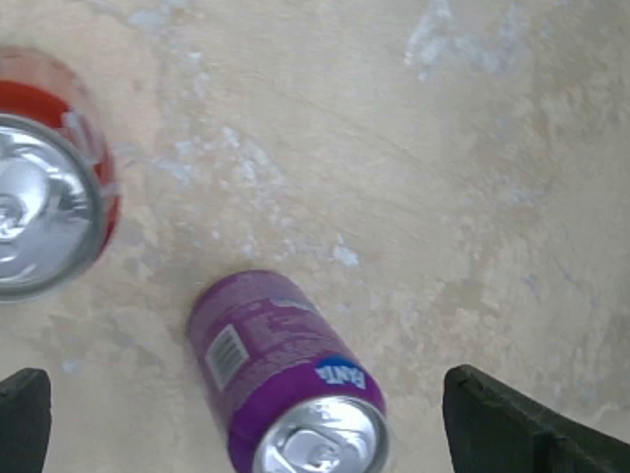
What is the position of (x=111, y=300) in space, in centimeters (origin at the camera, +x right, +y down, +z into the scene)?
(-9.9, 3.1, 32.5)

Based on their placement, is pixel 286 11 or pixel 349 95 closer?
pixel 286 11

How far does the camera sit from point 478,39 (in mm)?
345

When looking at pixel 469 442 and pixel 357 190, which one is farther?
pixel 357 190

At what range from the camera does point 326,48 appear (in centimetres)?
32.0

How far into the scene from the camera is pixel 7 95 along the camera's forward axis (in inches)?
7.18

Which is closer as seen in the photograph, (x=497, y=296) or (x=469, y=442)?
(x=469, y=442)

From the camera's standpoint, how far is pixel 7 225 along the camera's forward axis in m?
0.184

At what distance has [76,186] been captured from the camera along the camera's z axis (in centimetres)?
18.8

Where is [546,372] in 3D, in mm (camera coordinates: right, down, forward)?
(145, 86, 439)

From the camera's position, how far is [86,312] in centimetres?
32.2

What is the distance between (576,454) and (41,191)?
0.149 meters

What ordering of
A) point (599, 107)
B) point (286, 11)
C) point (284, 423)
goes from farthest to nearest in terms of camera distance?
point (599, 107)
point (286, 11)
point (284, 423)

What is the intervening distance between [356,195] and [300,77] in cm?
6.5

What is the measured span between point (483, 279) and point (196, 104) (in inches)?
7.49

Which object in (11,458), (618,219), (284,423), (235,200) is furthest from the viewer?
(618,219)

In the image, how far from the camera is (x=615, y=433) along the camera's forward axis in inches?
19.02

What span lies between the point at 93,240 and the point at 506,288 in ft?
0.892

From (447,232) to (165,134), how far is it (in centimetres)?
15.9

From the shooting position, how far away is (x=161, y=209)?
318 mm

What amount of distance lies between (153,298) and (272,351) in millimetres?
93

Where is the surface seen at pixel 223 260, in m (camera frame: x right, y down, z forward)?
(-0.046, 0.012, 0.338)

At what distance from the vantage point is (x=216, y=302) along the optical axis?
0.316 metres
